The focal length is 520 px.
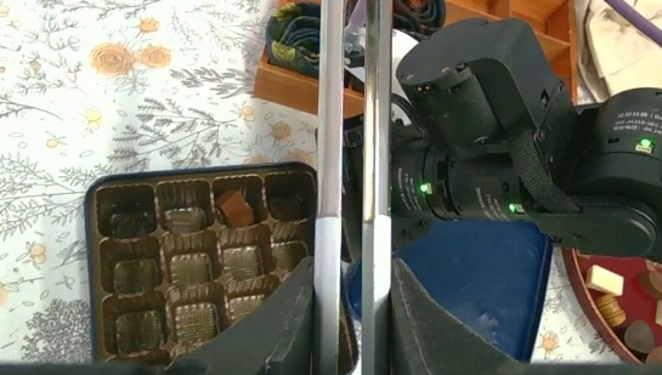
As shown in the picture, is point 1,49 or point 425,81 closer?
point 425,81

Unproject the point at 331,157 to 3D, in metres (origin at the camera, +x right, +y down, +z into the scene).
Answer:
(0.000, -0.007, 0.125)

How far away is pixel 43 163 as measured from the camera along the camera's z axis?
45.5cm

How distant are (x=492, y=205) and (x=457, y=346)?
0.222 metres

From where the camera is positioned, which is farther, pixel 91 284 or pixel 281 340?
pixel 91 284

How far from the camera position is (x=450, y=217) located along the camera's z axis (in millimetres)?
327

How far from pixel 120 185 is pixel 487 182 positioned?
27.5 cm

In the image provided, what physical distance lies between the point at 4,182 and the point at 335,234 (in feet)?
1.382

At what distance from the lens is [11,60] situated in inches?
19.27

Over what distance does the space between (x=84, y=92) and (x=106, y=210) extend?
15.0cm

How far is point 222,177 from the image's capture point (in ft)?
1.409

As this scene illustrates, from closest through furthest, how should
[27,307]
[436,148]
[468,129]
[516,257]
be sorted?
1. [468,129]
2. [436,148]
3. [27,307]
4. [516,257]

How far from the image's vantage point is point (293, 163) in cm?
44.5

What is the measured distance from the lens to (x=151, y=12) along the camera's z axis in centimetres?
54.8

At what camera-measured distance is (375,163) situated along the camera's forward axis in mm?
119

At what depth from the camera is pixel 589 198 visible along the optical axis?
0.241 metres

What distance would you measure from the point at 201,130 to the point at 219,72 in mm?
71

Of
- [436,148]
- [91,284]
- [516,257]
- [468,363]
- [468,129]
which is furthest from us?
[516,257]

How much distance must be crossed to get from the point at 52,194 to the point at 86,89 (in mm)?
108

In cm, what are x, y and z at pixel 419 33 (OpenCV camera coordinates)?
(9.3, -16.0, 54.2)

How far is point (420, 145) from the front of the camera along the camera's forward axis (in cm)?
33.0

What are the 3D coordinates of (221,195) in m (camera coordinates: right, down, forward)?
(-0.089, 0.007, 0.437)

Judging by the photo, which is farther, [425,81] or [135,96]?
[135,96]
